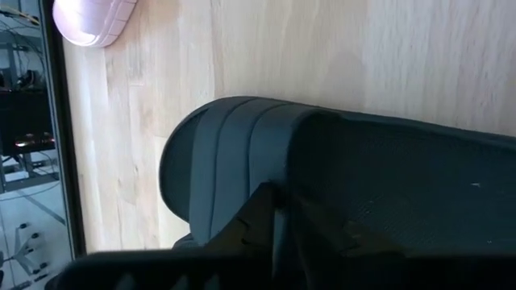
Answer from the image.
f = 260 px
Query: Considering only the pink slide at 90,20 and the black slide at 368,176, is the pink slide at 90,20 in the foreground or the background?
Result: The background
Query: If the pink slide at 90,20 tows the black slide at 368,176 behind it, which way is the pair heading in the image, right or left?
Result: Left
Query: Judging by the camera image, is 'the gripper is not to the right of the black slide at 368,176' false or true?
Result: True
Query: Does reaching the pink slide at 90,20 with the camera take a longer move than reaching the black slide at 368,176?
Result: Yes
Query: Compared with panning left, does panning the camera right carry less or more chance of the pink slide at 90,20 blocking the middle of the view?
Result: Less
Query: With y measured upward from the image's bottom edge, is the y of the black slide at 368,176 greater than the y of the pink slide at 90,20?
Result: No
